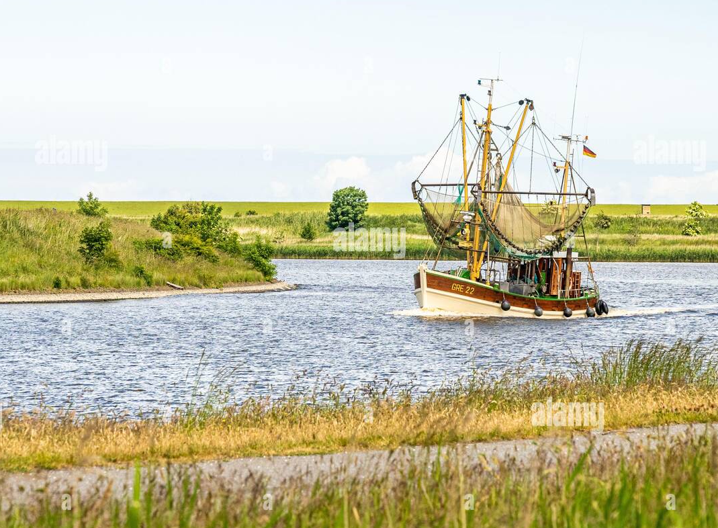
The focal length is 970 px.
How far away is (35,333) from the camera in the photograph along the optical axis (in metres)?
46.8

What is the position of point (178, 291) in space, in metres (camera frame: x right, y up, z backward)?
(-13.62, -2.06, -73.89)

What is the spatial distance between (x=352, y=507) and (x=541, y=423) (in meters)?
9.59

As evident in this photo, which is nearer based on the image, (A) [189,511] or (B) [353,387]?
(A) [189,511]

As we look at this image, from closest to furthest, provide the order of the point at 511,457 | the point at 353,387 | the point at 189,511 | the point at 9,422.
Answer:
the point at 189,511, the point at 511,457, the point at 9,422, the point at 353,387

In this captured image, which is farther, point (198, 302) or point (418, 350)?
point (198, 302)

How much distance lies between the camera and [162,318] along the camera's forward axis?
55756 millimetres

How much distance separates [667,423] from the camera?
16.7 meters

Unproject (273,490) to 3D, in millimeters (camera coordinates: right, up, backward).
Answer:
(-956, -2534, -10912)

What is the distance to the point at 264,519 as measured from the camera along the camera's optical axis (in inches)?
339

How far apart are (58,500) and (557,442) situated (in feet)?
25.8

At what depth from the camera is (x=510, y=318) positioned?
60.0 metres

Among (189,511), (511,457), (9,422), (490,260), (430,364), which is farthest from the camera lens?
(490,260)

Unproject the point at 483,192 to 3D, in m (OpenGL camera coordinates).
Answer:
(8.03, 4.60, -62.58)

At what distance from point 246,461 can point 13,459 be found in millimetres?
3372

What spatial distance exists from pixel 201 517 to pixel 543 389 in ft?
48.5

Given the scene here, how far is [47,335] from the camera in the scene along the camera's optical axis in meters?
46.3

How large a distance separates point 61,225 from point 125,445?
2542 inches

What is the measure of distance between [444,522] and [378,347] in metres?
35.0

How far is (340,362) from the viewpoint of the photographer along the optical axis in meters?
37.5

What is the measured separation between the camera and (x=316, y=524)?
8.37 metres

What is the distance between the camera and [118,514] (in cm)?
849
